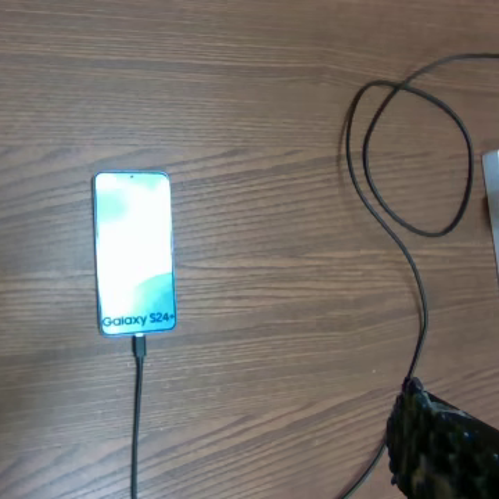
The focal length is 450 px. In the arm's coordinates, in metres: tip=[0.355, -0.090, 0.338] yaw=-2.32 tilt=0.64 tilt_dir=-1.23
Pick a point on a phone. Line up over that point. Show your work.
Phone: at (132, 193)
Where the gripper would land: (63, 320)
Gap right in the image: about 0.062 m
Gap up in the image: about 0.124 m
Image right, in the arm's axes = (cos(yaw), sin(yaw)) = (cos(-2.32), sin(-2.32)) = (-0.681, -0.732)
Image up, in the arm's axes = (-sin(yaw), cos(yaw)) = (0.732, -0.681)
Move = gap right * image right + gap up * image up = 0.062 * (-0.681, -0.732) + 0.124 * (0.732, -0.681) = (0.049, -0.130) m
New position = tip + move = (0.355, -0.090) + (0.049, -0.130) = (0.404, -0.220) m
Length of the move = sqrt(0.049^2 + (-0.130)^2) = 0.139 m
Lined up before the move (within 0.02 m)? 0.139 >= 0.02, so no
